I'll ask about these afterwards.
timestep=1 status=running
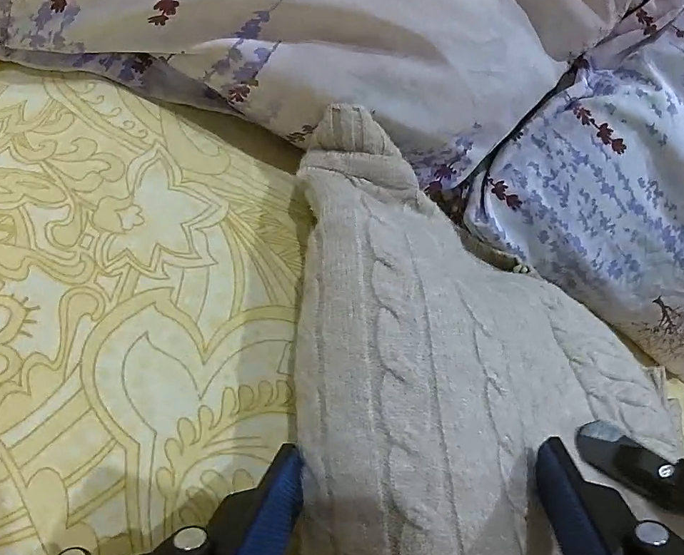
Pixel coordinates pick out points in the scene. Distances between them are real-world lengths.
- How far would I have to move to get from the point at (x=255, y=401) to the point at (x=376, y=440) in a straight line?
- About 42 millimetres.
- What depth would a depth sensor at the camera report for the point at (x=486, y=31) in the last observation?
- About 163 millimetres.
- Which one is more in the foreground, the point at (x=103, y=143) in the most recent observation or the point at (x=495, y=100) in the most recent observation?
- The point at (x=103, y=143) in the most recent observation.
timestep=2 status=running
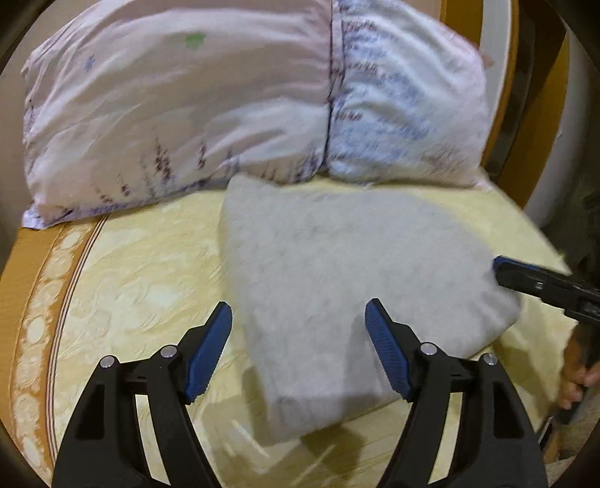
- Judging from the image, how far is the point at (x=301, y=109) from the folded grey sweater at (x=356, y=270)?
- About 235 millimetres.
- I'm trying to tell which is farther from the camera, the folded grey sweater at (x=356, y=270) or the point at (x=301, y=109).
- The point at (x=301, y=109).
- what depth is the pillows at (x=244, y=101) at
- About 241 millimetres.
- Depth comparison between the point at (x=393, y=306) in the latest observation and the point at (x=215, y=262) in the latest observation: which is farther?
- The point at (x=215, y=262) in the latest observation.
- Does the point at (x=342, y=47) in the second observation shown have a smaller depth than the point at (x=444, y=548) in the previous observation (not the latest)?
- No.
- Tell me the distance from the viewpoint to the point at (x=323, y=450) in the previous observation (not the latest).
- About 113 millimetres.
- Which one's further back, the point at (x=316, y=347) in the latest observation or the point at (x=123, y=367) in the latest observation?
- The point at (x=316, y=347) in the latest observation.
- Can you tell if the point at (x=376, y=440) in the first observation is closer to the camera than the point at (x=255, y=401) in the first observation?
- Yes.
